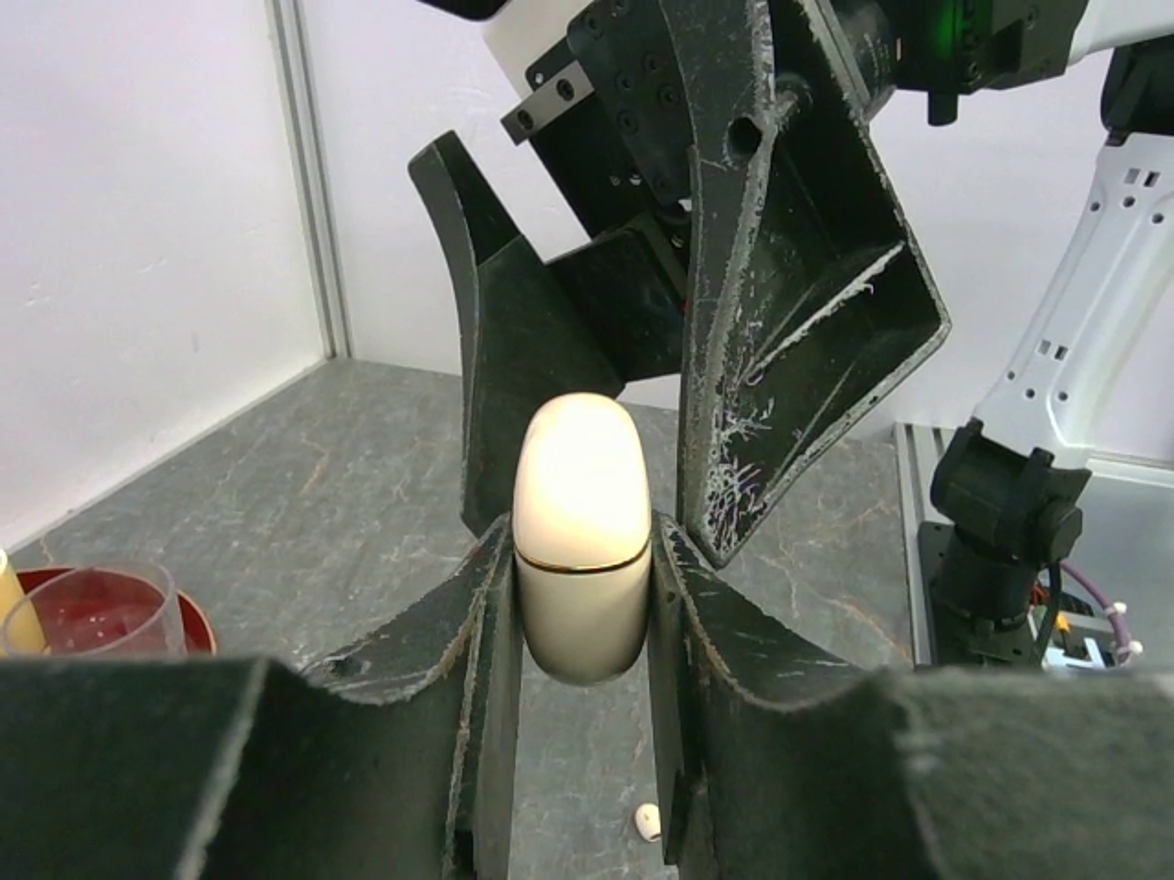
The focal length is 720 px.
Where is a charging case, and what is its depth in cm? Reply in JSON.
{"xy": [584, 516], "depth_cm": 11.0}
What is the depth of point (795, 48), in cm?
14.0
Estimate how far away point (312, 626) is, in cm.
52.0
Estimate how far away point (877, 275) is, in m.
0.154
